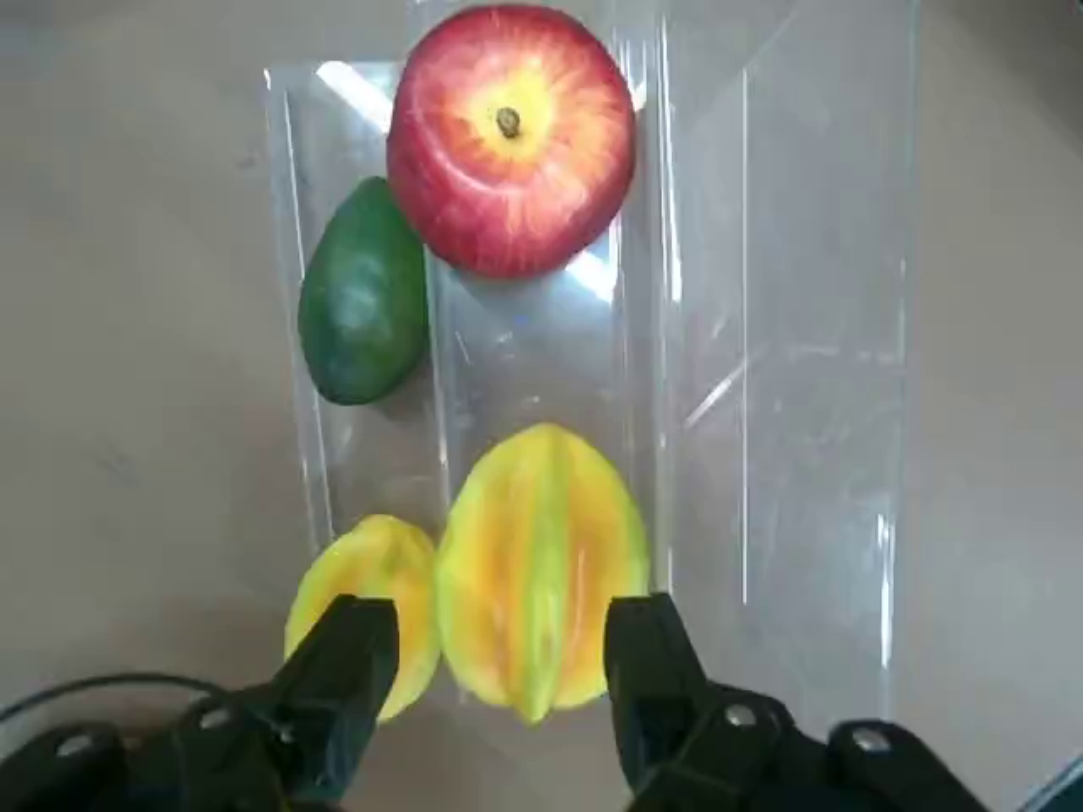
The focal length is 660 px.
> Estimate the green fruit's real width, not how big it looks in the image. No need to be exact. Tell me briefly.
51 millimetres or so.
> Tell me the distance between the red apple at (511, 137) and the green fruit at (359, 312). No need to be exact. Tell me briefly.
Just about 111 millimetres.
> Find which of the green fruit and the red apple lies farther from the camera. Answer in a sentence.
The farther one is the green fruit.
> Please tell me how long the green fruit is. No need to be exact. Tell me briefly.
Maybe 93 millimetres.
